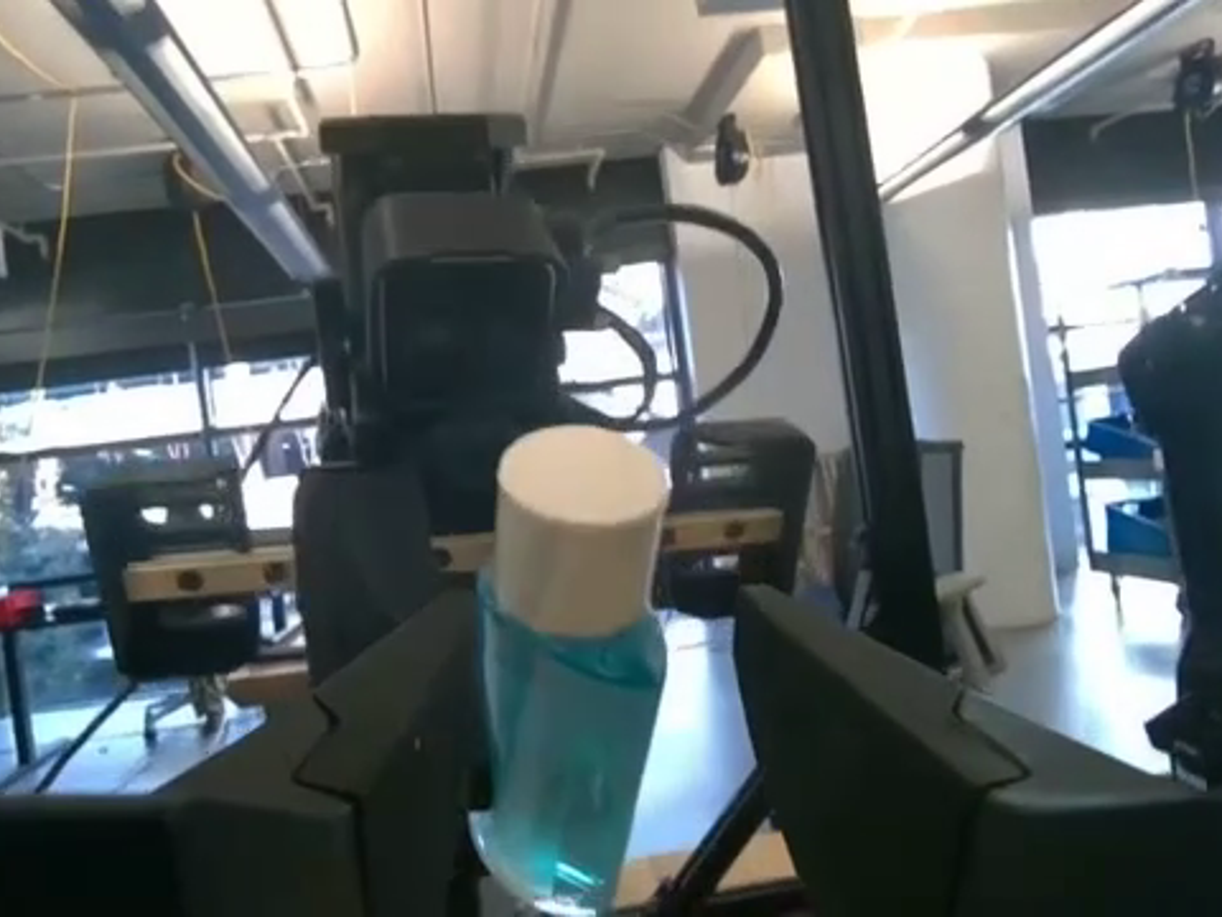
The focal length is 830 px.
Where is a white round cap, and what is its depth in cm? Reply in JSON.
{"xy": [581, 480], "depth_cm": 11.0}
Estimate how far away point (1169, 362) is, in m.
0.591
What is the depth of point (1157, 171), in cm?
468.1
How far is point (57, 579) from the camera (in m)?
4.207
